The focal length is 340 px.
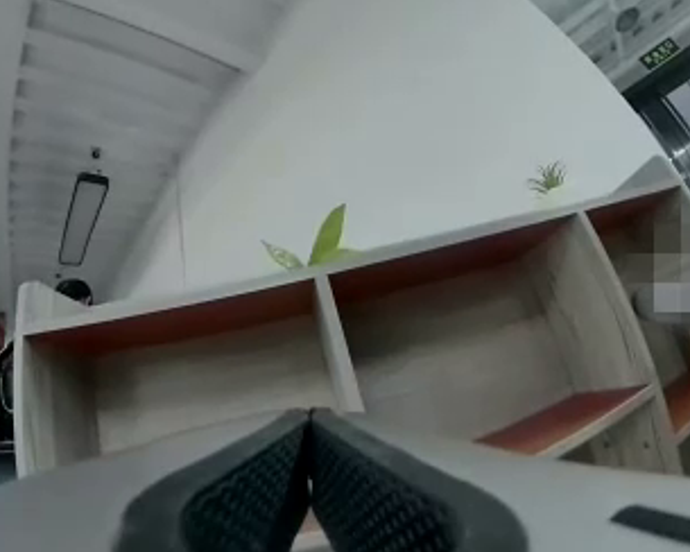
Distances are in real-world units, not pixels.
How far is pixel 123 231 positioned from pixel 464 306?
2.797m

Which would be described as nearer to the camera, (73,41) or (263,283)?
(263,283)

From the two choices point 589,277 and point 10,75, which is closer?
point 589,277

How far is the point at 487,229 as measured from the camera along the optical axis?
0.331 m

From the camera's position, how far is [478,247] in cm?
35.7

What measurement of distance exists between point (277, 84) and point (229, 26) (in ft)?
1.374

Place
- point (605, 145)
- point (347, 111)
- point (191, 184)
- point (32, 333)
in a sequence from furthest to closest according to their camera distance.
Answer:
point (191, 184) > point (347, 111) > point (605, 145) > point (32, 333)

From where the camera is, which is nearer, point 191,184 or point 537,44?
point 537,44

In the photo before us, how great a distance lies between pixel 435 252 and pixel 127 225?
9.018ft

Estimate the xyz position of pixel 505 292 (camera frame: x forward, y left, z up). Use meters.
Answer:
(0.450, -0.218, -0.025)

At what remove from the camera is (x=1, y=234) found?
1821mm

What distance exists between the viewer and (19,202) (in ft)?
5.746

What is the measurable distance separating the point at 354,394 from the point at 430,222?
58.3 cm

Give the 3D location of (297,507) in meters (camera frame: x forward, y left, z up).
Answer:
(0.099, 0.014, -0.075)

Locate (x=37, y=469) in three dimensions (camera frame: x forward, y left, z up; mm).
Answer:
(218, 270, -185)

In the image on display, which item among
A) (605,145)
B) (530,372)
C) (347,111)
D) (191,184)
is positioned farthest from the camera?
(191,184)

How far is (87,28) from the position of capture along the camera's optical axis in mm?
1060

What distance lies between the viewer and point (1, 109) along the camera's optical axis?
3.692 feet

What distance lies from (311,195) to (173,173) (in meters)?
1.467

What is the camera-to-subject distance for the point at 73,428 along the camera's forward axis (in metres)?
0.289

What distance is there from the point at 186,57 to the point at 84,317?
171.1cm

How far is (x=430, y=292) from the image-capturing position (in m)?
0.439

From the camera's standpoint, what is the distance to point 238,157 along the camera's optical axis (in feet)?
4.691
